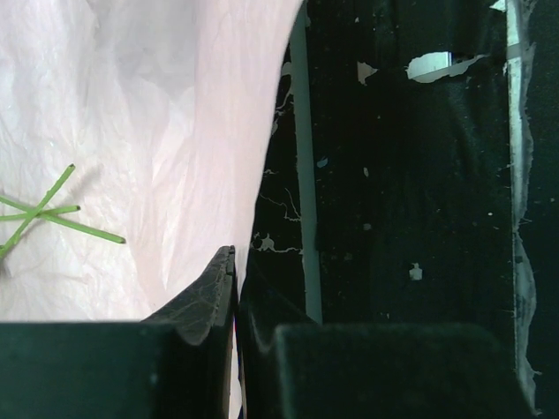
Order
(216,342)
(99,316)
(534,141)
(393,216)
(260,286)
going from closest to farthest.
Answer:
(216,342), (260,286), (534,141), (393,216), (99,316)

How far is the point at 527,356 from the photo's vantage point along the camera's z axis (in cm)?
15.5

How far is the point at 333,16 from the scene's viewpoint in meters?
0.192

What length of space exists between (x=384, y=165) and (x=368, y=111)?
0.088 ft

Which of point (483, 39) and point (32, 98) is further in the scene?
point (32, 98)

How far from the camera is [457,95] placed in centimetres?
16.5

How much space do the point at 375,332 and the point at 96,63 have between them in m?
0.327

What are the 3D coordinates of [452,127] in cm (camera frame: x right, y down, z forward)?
(7.1, -3.4, 16.6)

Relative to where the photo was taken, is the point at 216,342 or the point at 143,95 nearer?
the point at 216,342

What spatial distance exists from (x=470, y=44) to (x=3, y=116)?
469 mm

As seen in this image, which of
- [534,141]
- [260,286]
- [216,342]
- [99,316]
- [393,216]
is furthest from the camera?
[99,316]

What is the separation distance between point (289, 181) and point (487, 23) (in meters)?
0.109

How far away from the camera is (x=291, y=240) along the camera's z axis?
212mm

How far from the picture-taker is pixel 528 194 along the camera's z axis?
152 mm

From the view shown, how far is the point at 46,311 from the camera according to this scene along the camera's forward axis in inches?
15.10

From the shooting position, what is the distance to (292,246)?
212 mm

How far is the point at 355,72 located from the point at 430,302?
11.2 cm

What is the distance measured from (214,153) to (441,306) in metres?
0.148

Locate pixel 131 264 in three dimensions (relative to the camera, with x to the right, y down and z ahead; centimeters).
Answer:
(-11.8, 4.3, 29.2)

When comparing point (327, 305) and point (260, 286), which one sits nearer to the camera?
point (260, 286)

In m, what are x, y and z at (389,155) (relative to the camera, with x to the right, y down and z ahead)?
(0.050, -0.025, 0.182)

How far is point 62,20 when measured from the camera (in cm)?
31.7

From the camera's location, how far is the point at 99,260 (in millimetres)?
317
